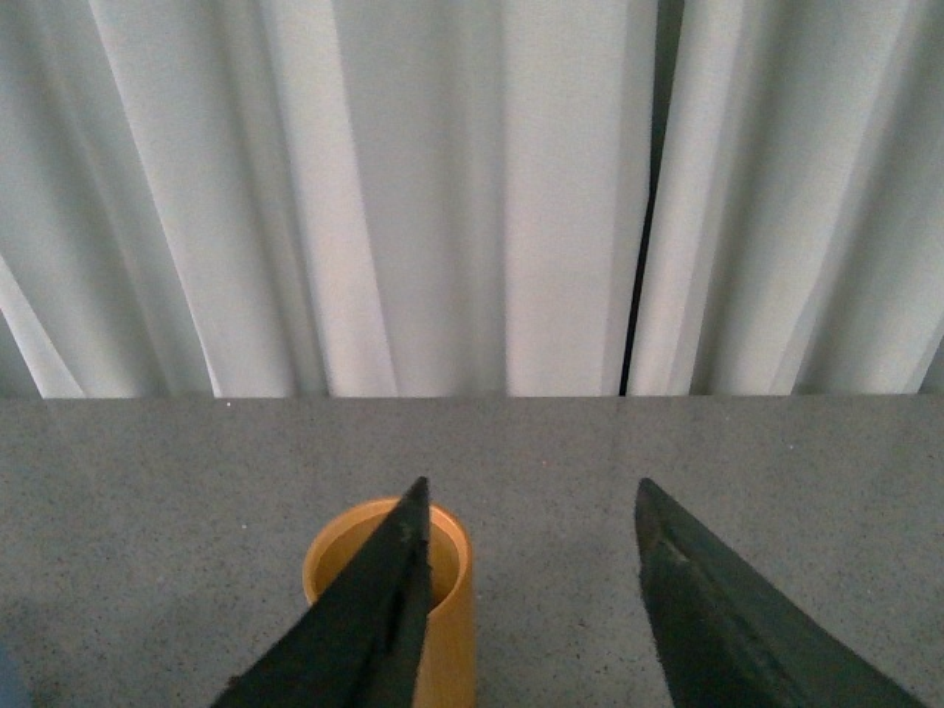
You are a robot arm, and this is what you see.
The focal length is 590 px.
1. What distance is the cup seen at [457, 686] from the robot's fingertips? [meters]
0.246 m.
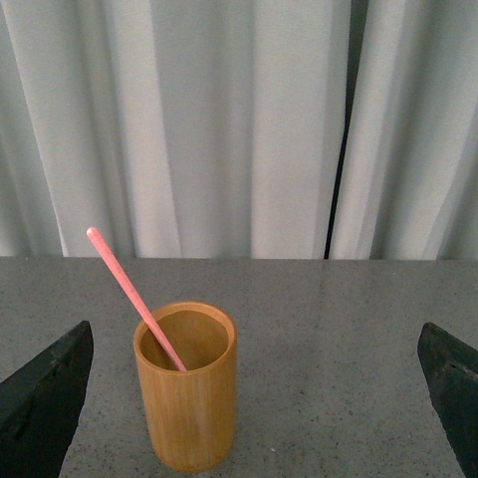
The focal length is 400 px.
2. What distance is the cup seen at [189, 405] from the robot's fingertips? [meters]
0.216 m.
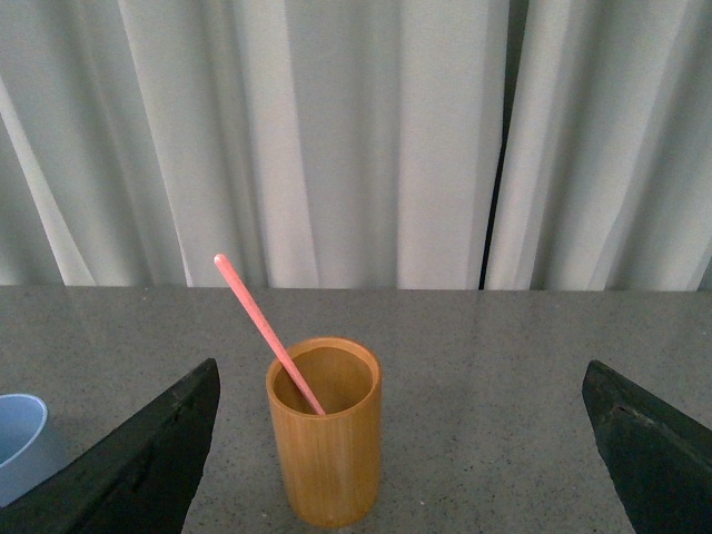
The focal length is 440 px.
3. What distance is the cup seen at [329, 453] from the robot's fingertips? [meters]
0.216 m.
